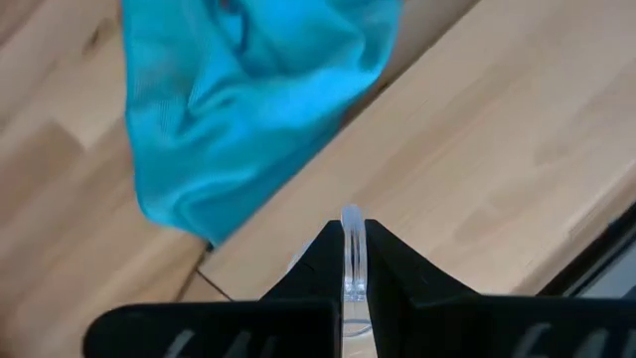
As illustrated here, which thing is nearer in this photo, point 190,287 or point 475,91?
point 475,91

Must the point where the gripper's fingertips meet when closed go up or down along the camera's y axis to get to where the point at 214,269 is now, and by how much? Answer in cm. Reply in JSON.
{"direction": "down", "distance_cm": 5.1}

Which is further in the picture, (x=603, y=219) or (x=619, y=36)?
(x=603, y=219)

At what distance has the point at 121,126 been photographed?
259 millimetres

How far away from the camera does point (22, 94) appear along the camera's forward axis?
0.245 metres

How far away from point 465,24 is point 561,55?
9.0cm

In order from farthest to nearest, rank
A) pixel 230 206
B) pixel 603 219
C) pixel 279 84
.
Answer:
1. pixel 603 219
2. pixel 230 206
3. pixel 279 84

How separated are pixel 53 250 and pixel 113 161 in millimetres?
92

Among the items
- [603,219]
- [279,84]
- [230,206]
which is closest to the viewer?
[279,84]

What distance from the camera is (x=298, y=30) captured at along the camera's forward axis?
24.0 centimetres

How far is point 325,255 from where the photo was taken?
0.078 meters

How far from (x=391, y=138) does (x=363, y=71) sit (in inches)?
2.15

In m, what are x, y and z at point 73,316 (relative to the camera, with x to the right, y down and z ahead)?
(-0.219, 0.120, 0.279)

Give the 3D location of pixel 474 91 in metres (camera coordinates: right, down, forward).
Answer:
(0.118, -0.068, 0.252)

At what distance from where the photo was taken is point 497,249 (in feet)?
0.906

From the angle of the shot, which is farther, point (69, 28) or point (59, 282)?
point (59, 282)

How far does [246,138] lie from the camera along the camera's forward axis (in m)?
0.259

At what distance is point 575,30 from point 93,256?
44.3 cm

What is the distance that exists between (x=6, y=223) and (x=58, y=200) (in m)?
0.043

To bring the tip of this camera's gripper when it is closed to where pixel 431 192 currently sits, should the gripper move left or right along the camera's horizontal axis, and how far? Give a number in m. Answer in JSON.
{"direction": "right", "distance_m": 0.076}

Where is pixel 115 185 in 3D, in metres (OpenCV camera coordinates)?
(-0.173, 0.006, 0.266)

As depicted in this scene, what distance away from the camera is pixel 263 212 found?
243mm

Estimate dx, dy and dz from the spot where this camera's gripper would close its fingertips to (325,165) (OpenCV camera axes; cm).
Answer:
(-0.9, -2.8, 13.5)

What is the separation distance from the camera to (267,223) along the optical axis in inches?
9.63

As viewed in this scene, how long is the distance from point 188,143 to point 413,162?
0.180 metres

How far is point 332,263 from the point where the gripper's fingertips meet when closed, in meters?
0.036

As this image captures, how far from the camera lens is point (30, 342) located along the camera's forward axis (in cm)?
27.7
